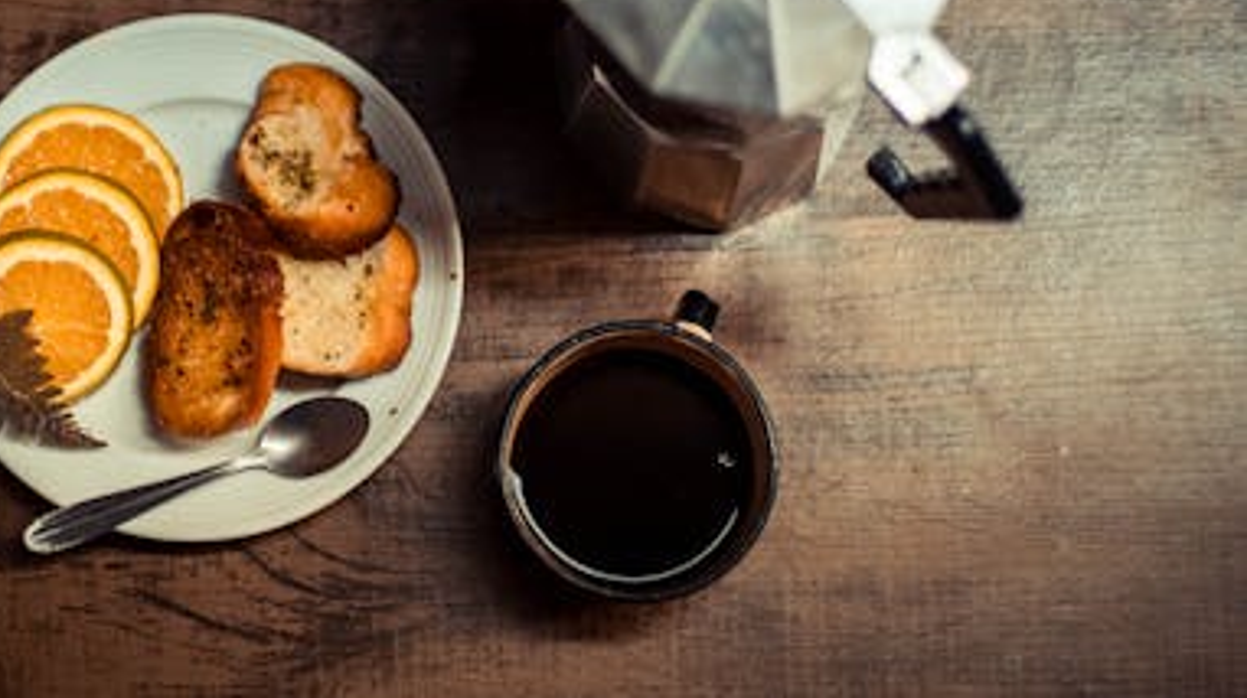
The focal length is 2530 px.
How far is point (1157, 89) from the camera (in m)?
0.914
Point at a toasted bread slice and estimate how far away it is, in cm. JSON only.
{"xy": [217, 321], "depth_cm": 87.4}
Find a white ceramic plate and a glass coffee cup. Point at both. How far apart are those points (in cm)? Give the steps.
White ceramic plate: pixel (204, 138), depth ≈ 90.3 cm
Glass coffee cup: pixel (638, 458), depth ≈ 86.8 cm
Offset across the image ≈ 18.8 cm
Depth offset = 90.3 - 86.8 = 3.5 cm
Distance = sqrt(offset across the image^2 + depth offset^2) = sqrt(18.8^2 + 3.5^2) = 19.1 cm
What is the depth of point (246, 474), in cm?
87.7
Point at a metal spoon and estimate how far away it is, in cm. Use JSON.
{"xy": [272, 451], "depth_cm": 87.6}
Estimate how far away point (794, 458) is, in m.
0.894
